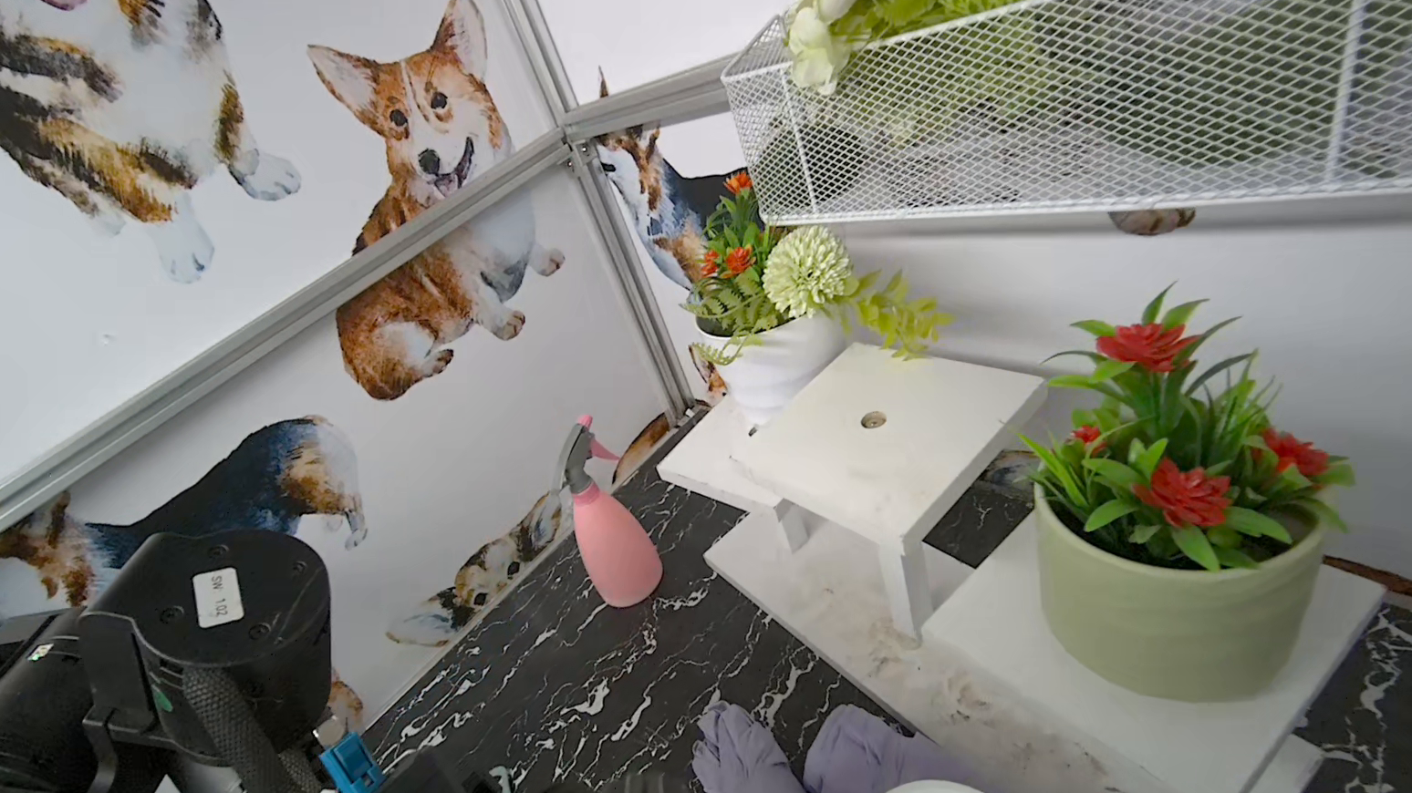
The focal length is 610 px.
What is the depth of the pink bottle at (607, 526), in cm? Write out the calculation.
Physical size ≈ 20.2 cm
Edges: (570, 433), (638, 602)
Size in pixels = √((638 − 570)² + (602 − 433)²) = 182 px
Depth = focal length × physical size ÷ size in pixels = 610 × 20.2 ÷ 182 = 67.7 cm
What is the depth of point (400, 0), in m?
0.668
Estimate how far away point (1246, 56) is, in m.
0.274
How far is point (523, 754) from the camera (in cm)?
63.4
